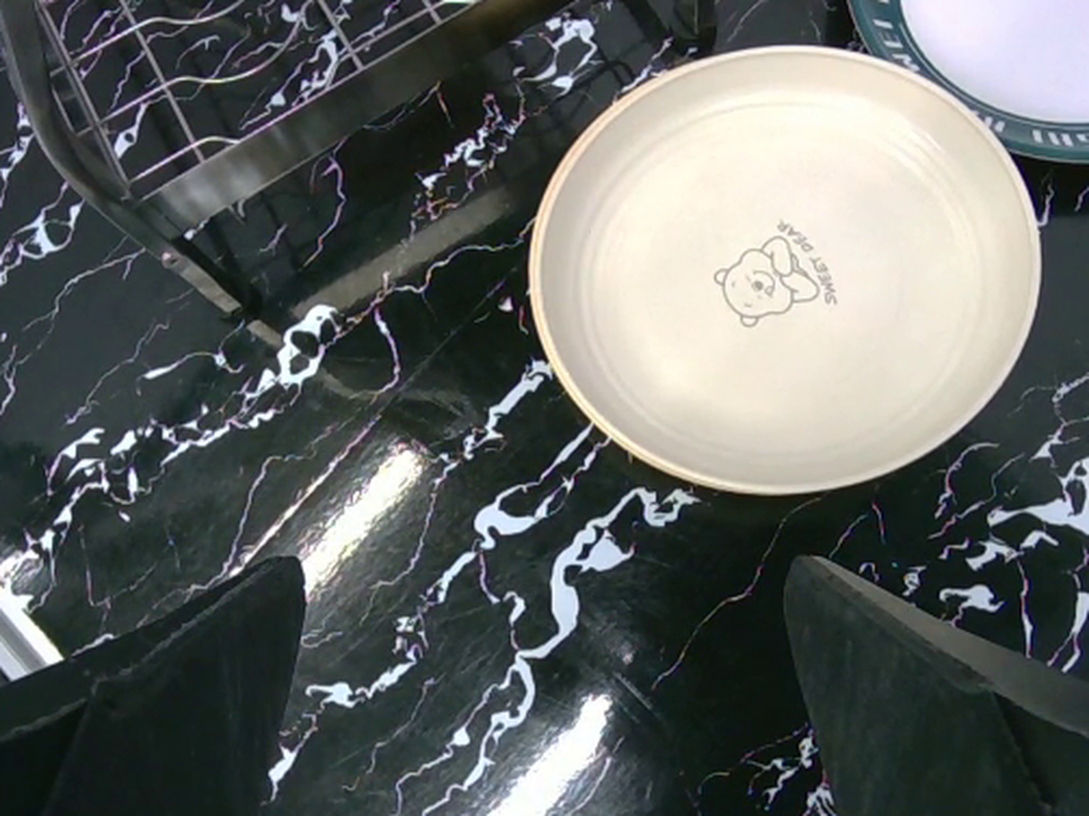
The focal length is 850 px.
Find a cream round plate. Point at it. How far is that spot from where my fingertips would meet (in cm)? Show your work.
Where the fingertips would meet: at (541, 578), depth ~ 14.9 cm
Cream round plate: at (786, 252), depth ~ 37.3 cm
Forward = object depth - fingertip depth = 37.3 - 14.9 = 22.4 cm
Right of the fingertips ~ 10.5 cm
Down from the fingertips ~ -11.5 cm
Total distance = sqrt(forward**2 + right**2 + down**2) = sqrt(22.4**2 + 10.5**2 + (-11.5)**2) = 27.3 cm
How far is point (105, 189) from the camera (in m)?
0.301
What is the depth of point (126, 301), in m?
0.421
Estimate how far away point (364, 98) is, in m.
0.353
